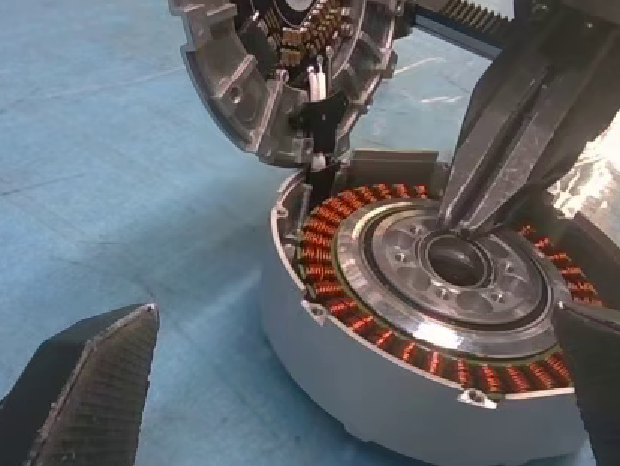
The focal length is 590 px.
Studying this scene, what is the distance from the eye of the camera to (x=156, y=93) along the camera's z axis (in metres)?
0.263

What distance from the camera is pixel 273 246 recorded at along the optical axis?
13.6 centimetres

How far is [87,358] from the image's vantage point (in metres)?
0.074

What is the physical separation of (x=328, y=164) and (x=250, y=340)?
2.08 inches

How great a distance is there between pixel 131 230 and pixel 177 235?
14 millimetres

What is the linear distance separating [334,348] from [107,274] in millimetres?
77

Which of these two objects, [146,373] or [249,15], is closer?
[146,373]

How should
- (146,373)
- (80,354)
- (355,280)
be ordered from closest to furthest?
(80,354), (146,373), (355,280)

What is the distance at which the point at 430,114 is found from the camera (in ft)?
0.978

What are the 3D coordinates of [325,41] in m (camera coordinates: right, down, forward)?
(0.004, -0.050, 0.158)

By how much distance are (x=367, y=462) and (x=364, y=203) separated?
0.069 meters

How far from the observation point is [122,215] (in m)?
0.189

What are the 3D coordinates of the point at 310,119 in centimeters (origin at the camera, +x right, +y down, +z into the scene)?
(0.0, -2.9, 15.6)

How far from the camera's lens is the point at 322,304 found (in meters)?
0.127

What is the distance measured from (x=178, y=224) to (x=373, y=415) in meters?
0.096

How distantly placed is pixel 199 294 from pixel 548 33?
117mm

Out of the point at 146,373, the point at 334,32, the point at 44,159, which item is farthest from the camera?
the point at 44,159

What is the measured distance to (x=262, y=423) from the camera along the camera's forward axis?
13.8 cm

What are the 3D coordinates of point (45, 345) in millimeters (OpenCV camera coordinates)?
(-35, 15, 77)

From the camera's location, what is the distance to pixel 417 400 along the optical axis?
0.388ft

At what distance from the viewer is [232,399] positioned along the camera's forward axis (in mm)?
141

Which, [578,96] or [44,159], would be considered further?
[44,159]

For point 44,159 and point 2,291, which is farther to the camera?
point 44,159
